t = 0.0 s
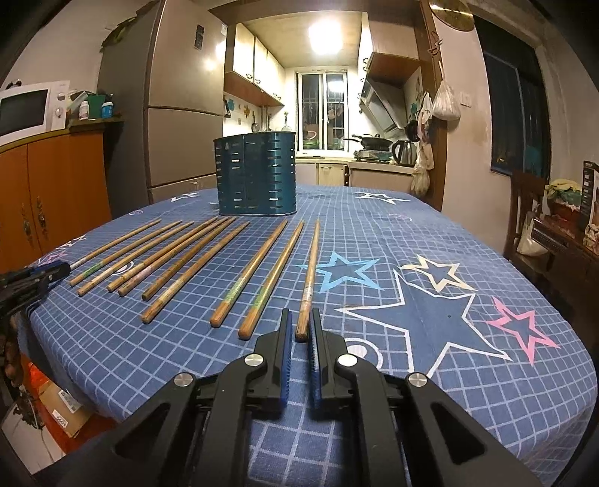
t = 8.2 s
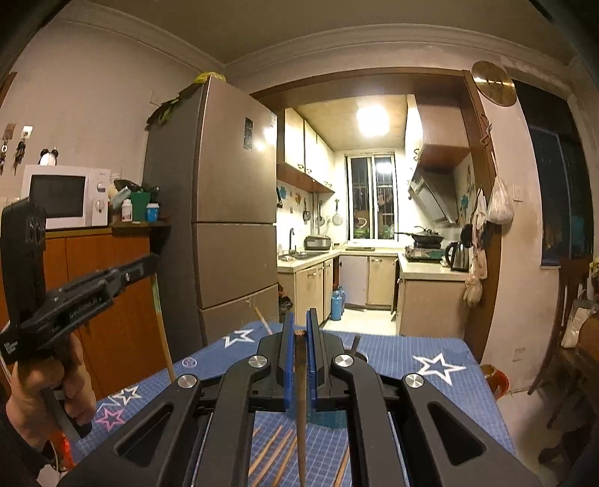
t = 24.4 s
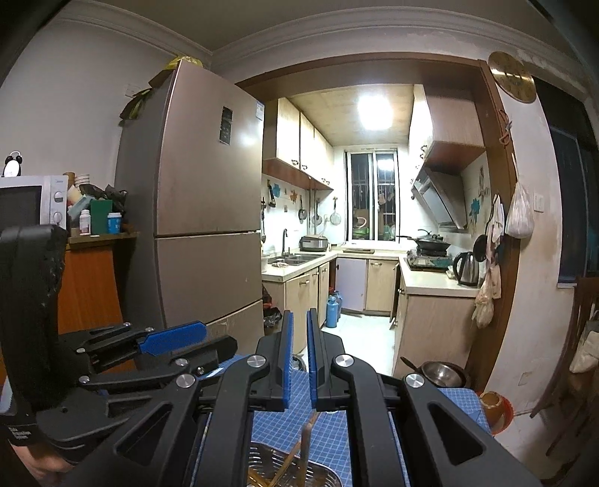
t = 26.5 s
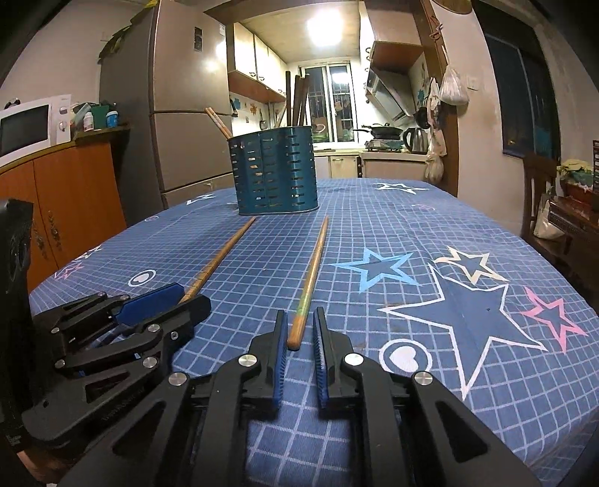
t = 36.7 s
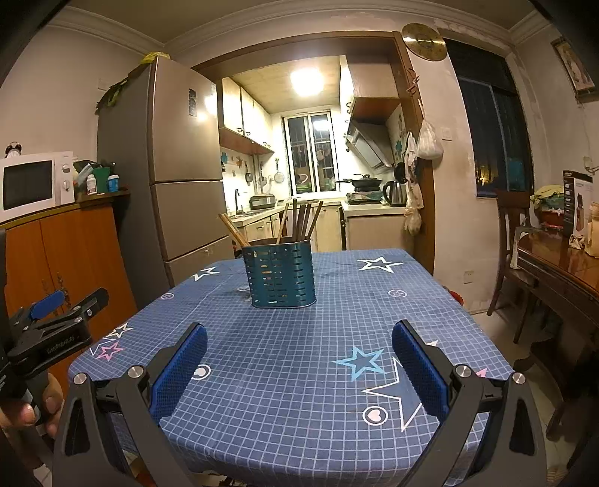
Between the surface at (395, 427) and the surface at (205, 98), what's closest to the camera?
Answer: the surface at (395, 427)
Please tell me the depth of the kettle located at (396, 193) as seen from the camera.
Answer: ~65 in
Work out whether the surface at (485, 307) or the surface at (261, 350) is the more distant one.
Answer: the surface at (485, 307)
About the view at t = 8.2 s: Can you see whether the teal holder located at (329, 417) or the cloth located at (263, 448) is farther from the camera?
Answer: the teal holder
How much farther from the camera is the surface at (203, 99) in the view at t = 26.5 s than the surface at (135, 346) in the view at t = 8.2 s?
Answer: 5 in
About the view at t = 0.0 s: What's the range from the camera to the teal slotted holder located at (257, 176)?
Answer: ~14 in
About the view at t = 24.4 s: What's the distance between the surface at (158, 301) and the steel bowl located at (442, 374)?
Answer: ~60 in
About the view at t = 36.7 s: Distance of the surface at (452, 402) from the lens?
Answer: ~2 in
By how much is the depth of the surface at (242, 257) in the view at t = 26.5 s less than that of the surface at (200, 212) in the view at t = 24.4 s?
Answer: 22 in
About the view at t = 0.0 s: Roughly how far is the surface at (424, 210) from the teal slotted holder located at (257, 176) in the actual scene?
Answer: ~14 in
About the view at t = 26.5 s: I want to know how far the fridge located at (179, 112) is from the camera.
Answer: ~30 in
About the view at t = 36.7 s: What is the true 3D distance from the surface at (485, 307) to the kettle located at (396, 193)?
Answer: ~47 in
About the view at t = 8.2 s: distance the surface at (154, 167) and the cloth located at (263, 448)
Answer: ~51 in
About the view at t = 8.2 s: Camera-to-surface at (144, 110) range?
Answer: ~39 in
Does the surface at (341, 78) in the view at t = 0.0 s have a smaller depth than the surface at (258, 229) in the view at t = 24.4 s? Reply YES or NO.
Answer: NO
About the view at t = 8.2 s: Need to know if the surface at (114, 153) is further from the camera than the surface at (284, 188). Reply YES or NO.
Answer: NO
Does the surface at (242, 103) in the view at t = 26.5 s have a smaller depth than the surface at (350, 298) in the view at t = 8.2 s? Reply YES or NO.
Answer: YES
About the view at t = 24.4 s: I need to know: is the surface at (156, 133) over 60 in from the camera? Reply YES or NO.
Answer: NO
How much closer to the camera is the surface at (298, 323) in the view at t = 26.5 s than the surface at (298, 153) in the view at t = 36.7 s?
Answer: 131 in
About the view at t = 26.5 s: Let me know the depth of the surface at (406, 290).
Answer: ~6 in
